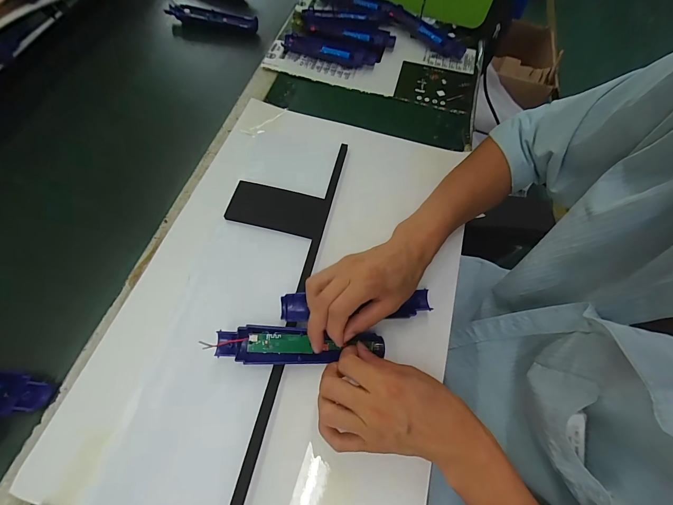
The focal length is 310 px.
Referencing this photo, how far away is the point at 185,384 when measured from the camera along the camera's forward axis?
32.3cm

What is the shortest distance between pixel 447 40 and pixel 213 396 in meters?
0.728

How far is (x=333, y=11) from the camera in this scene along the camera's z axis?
2.050ft

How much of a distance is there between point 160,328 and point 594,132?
49.0 cm

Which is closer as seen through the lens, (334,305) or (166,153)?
(334,305)

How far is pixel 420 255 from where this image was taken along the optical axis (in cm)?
32.5

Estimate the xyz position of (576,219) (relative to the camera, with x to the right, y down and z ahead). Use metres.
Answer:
(0.229, -0.032, 0.292)

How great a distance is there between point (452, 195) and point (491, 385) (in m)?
0.252

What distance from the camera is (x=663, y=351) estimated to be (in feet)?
0.584

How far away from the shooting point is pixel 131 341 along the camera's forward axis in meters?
0.324

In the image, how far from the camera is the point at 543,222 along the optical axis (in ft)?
3.498

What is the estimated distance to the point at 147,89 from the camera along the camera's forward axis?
2.067 feet

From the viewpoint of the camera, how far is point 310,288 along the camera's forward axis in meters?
0.310

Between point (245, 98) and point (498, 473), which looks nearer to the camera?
point (498, 473)

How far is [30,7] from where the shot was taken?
0.499 metres

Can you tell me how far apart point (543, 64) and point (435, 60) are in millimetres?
1386

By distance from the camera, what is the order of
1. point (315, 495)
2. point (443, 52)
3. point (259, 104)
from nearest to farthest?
point (315, 495) → point (259, 104) → point (443, 52)

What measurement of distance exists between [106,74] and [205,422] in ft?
2.197

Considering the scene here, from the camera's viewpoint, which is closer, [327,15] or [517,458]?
[517,458]

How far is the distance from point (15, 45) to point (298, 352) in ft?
2.086

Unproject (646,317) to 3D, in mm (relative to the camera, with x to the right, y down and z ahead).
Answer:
(230, 48, 227)

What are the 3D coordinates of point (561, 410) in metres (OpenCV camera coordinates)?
(0.192, 0.135, 0.261)

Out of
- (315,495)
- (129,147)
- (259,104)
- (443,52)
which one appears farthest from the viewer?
(129,147)
